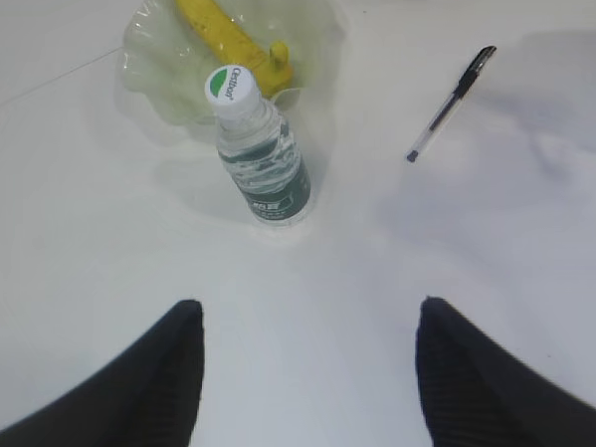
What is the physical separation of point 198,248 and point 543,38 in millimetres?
399

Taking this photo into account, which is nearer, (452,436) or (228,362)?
(452,436)

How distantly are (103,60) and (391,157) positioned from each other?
1.180 ft

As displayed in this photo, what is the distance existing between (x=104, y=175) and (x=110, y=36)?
7.65 inches

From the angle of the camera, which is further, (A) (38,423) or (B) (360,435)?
(B) (360,435)

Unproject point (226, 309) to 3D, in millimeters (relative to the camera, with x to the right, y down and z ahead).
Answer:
(-63, 75, 433)

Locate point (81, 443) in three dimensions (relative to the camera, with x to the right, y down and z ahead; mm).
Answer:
(-28, 29, 66)

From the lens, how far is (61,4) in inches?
24.61

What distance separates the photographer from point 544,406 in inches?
2.94

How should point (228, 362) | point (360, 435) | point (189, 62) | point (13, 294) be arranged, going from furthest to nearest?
point (189, 62) → point (13, 294) → point (228, 362) → point (360, 435)

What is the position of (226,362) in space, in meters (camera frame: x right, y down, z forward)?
(-0.060, 0.116, 0.415)

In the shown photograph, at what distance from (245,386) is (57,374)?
0.170m

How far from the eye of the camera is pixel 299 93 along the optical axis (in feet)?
1.659

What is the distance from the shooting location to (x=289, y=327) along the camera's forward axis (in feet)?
1.370

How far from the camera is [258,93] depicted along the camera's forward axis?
30.9 cm

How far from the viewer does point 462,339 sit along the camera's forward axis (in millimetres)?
96

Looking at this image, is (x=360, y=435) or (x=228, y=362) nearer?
(x=360, y=435)

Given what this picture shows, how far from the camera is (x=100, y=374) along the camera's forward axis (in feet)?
0.283

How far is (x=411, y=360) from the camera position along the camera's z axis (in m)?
0.391

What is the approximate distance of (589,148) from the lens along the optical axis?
0.434 metres

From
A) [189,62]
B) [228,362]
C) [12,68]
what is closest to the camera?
[228,362]

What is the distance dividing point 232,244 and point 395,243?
0.149m

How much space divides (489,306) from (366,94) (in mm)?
237
